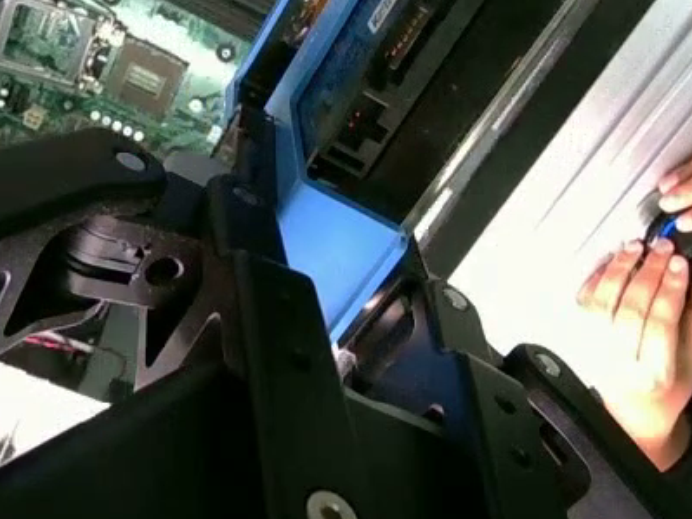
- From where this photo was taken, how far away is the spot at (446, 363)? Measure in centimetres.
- About 10.8 centimetres.
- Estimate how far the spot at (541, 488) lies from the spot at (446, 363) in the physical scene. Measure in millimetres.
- About 26 millimetres.
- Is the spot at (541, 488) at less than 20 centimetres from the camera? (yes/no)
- Yes.
